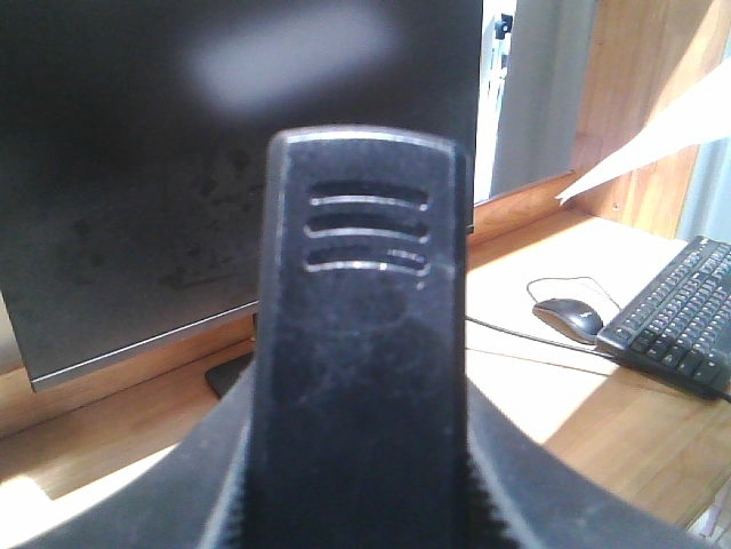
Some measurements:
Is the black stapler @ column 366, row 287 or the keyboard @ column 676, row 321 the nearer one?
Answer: The black stapler is closer to the camera.
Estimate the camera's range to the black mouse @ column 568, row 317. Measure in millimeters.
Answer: Roughly 804 mm from the viewpoint.
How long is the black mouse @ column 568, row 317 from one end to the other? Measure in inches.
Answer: Approximately 3.6 in.
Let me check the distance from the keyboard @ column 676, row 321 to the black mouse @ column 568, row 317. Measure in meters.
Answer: Roughly 0.137 m.
